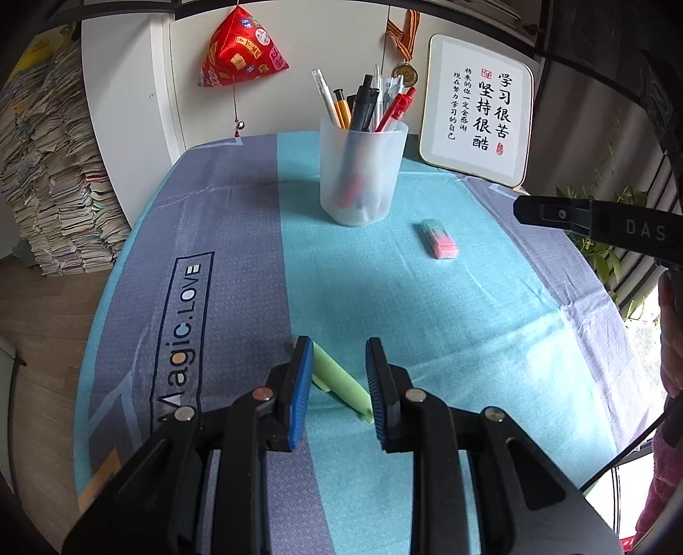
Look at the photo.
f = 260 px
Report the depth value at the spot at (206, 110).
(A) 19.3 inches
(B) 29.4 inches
A
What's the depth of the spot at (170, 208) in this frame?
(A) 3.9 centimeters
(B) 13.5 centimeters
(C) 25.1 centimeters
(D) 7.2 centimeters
C
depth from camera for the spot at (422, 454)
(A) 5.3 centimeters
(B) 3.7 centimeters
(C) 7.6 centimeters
A
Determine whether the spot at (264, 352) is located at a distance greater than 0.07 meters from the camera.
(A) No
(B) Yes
B
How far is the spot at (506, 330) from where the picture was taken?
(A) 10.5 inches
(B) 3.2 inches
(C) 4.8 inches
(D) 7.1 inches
D
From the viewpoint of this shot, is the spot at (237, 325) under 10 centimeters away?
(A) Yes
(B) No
B
